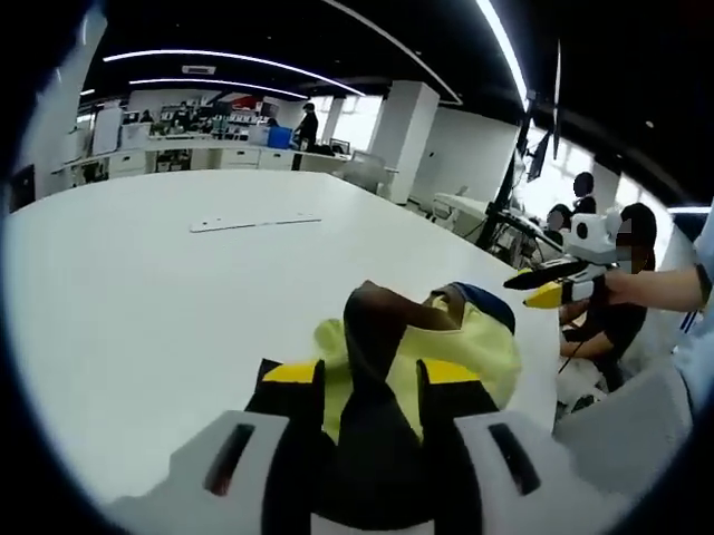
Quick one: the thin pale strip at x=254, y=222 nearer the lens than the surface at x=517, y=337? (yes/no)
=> no
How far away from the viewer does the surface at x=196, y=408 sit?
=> 0.4 ft
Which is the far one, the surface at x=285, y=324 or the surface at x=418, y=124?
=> the surface at x=418, y=124
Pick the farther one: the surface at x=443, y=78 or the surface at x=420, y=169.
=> the surface at x=420, y=169
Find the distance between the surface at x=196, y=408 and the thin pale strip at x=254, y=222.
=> 1.2 ft
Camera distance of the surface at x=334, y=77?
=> 13.7 ft
